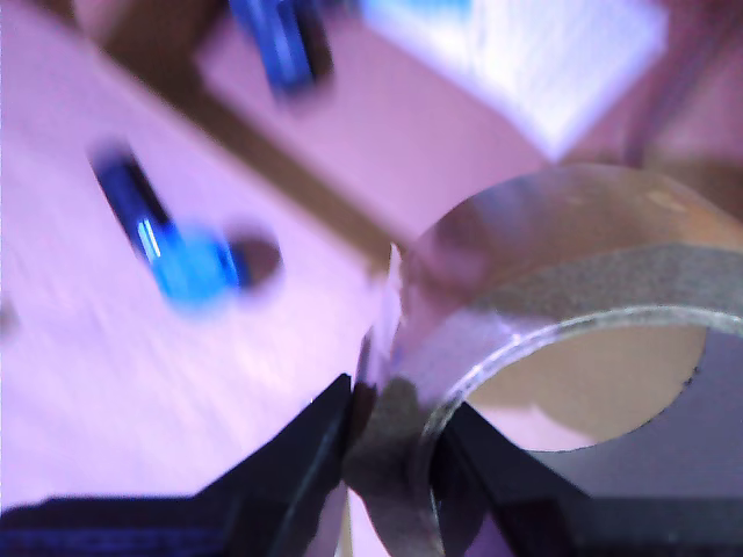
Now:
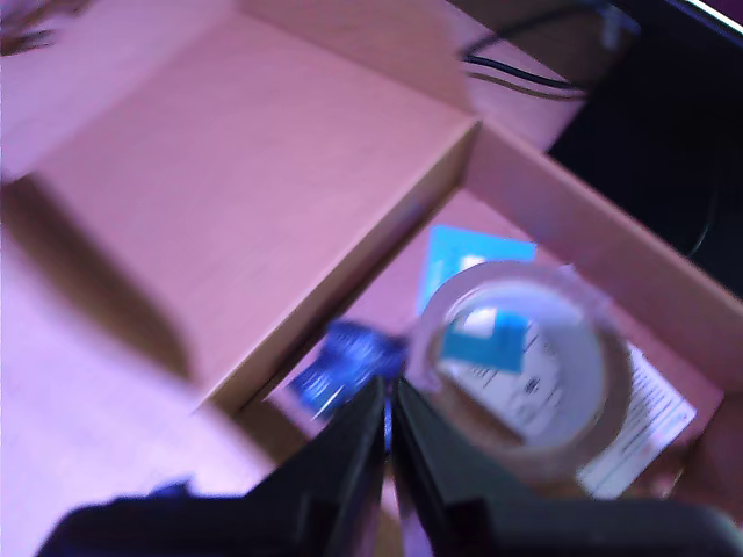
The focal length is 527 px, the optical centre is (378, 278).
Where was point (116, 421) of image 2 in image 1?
[63, 114]
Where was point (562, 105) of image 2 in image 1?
out of view
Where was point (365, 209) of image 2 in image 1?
out of view
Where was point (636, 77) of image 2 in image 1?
out of view
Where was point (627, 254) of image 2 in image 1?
out of view
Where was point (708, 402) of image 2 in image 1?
out of view
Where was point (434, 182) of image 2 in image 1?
out of view
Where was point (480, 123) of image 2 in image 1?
out of view
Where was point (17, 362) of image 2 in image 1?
out of view
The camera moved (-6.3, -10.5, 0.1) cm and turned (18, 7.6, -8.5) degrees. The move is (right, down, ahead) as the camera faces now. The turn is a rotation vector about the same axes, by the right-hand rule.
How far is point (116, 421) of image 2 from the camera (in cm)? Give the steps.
In image 1: (63, 114)
Lens distortion: small
With the camera's turn undone = (63, 114) rotated by (-18, -7.6, 8.5) degrees = (1, 227)
Shift in y = 227 − 421 = -194 px
Pixels from centre = 227 − 278 = -51 px
Depth = (focal length × move down − pixels from centre × move ahead) / shift = (527 × (-10.5) − (-51) × 0.1) / (-194) = (-5533.5 − (-5.1)) / (-194) = -5528.4 / (-194) = 28.5 cm
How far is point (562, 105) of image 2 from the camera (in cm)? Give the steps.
In image 1: out of view, so can't triangulate
Depth ≈ 37.1 cm
